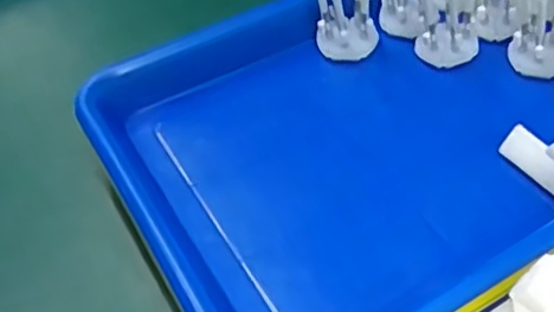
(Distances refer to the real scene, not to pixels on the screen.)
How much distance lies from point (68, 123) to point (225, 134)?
4.71 inches

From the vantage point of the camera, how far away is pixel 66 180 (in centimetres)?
43.8

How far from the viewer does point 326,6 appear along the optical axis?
17.61 inches

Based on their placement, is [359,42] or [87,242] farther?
[359,42]

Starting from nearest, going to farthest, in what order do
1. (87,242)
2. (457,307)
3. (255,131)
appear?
1. (457,307)
2. (87,242)
3. (255,131)

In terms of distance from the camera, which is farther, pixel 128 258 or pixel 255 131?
pixel 255 131

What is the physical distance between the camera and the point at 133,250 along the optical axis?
1.242ft

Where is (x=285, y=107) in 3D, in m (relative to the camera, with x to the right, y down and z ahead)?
(0.006, -0.030, 0.445)

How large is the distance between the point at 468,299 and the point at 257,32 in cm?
23.6

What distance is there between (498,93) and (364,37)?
92mm

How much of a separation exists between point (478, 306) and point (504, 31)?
0.721 ft

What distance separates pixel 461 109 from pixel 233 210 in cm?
14.7

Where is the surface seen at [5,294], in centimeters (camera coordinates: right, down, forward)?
(-13.5, 7.0, 37.6)

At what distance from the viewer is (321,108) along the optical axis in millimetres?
437

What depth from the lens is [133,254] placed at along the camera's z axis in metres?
0.378

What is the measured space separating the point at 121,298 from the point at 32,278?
0.165ft

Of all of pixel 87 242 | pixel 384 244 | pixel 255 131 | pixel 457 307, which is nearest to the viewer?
pixel 457 307

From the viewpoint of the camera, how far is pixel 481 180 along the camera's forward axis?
14.39 inches

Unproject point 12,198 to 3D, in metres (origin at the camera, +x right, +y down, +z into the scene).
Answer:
(-0.154, 0.026, 0.445)

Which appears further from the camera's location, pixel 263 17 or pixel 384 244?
pixel 263 17

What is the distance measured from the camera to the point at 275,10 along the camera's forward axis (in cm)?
45.9

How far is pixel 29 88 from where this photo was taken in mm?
536

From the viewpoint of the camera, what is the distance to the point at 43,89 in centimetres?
53.3
